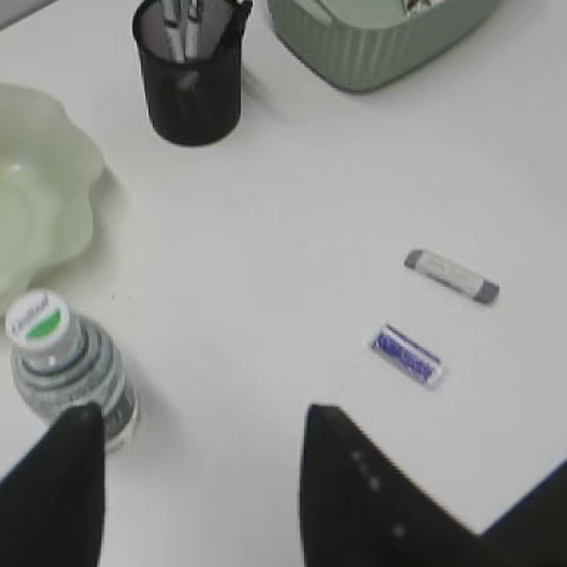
what sideways move puts the gripper in line with the blue-and-white eraser @ x=401, y=351? No need to be exact. Write numbers in words.
Answer: right by six inches
How far ahead of the fingertips, along the approach axis, is the blue-and-white eraser @ x=401, y=351? No need to be exact. Write numbers in words.
Answer: thirteen inches
The bottle @ x=65, y=359 — left of the gripper or not? Reply YES or NO.
Answer: YES
How close are the fingertips to the pen holder @ x=193, y=97, distance-wise? No need to be exact. Write numbers in words.
Answer: eighteen inches
